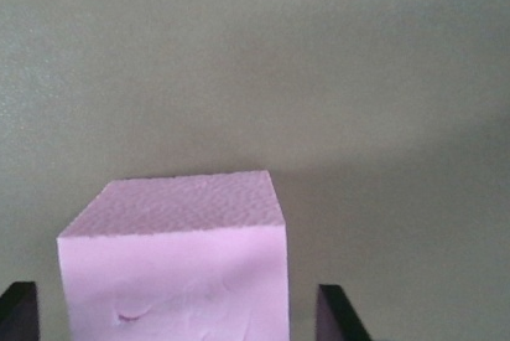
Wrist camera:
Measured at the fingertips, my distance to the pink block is 5.2 cm.
